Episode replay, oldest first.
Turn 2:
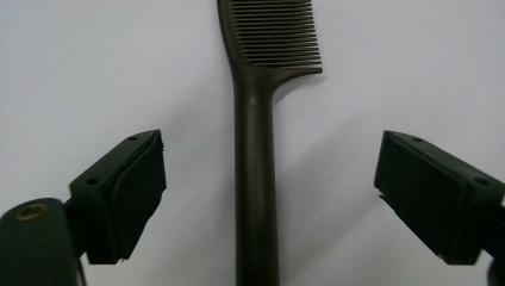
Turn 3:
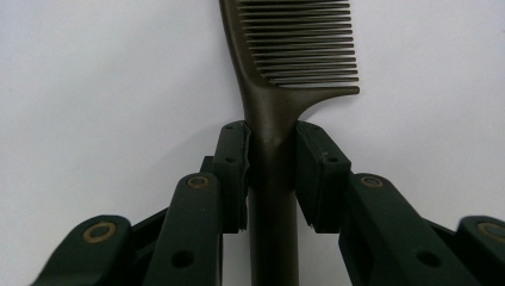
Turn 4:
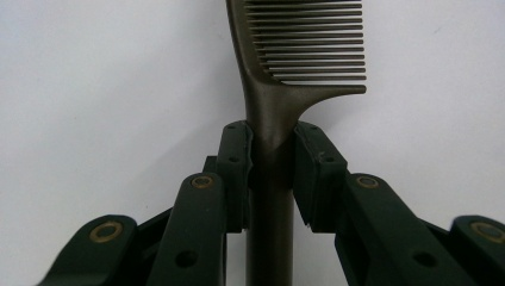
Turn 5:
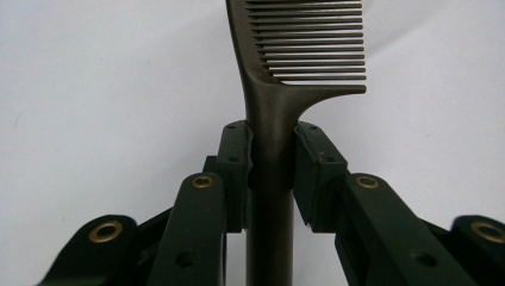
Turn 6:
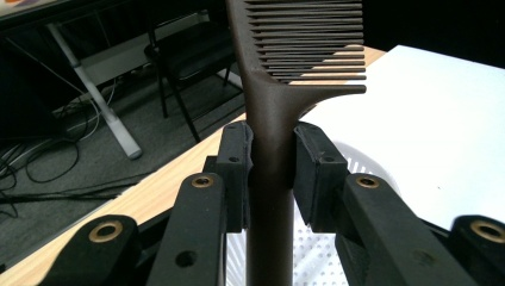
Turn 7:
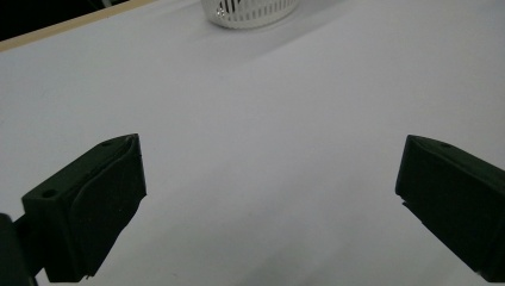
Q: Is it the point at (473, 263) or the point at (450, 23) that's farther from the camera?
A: point at (450, 23)
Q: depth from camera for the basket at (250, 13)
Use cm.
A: 28.1
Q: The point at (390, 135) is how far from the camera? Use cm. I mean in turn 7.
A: 18.1
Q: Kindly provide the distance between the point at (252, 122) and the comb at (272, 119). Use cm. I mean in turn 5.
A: 0.8
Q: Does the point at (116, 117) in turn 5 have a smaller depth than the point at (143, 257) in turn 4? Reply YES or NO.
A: NO
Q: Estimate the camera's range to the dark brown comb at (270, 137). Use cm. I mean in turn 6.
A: 10.0
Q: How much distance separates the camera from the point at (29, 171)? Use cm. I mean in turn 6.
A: 129.4
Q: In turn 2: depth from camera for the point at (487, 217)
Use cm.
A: 6.1
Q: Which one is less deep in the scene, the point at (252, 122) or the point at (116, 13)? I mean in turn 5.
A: point at (252, 122)
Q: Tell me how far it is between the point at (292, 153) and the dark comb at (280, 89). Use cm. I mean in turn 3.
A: 2.3
